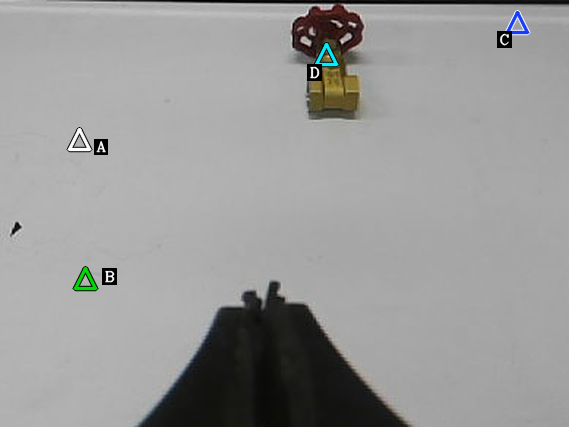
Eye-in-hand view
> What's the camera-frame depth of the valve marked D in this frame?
0.489 m from the camera.
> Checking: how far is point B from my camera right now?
It's about 0.398 m away.
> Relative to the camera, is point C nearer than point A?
no
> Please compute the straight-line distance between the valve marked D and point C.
Roughly 0.175 m.
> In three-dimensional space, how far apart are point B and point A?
Just about 0.110 m.
